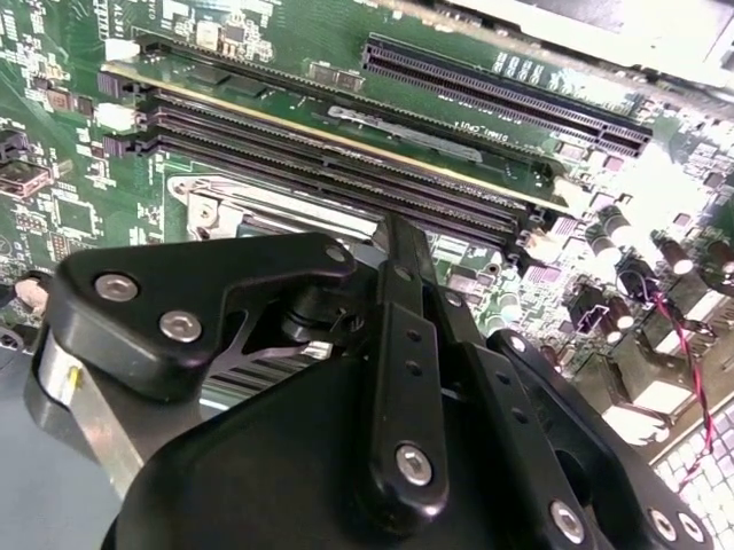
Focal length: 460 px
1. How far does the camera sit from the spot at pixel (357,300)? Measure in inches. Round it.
4 inches.
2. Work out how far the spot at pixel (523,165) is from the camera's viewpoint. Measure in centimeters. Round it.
14 centimeters.
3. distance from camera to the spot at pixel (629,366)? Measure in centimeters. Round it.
18 centimeters.
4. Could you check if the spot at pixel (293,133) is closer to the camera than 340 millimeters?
Yes.
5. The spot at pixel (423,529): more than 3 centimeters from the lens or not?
Yes.
